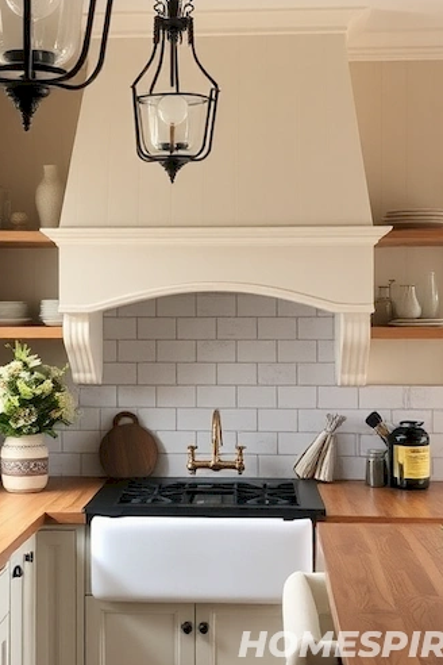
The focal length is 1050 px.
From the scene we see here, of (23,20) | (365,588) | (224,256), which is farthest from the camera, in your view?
(224,256)

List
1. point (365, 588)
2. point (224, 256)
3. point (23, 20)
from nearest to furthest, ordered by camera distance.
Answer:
point (23, 20) < point (365, 588) < point (224, 256)

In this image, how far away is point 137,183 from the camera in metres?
4.17

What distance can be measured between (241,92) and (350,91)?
1.41 feet

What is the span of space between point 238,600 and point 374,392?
1.25 meters

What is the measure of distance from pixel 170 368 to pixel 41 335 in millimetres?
603

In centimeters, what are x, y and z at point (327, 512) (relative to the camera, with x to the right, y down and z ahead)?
(37, 64, 376)

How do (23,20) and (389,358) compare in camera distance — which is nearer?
(23,20)

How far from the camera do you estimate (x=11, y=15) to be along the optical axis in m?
1.36

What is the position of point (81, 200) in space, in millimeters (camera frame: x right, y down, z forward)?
(-559, -526, 4191)

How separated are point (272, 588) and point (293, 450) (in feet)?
3.02

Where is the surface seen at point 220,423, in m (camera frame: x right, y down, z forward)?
(0.00, 0.39, 4.52)

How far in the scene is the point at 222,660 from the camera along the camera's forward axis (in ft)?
12.4

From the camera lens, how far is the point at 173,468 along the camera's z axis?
4.56 meters

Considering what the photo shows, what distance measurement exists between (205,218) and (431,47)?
1.30 metres

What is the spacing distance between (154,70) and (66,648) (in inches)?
88.7

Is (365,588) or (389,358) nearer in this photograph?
(365,588)

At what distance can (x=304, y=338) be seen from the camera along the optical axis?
179 inches

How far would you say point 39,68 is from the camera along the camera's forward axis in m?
1.38

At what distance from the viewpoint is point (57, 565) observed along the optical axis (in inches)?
150

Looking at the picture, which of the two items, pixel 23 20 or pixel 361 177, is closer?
pixel 23 20

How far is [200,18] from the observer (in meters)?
4.23

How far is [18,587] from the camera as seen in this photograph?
3.45 metres
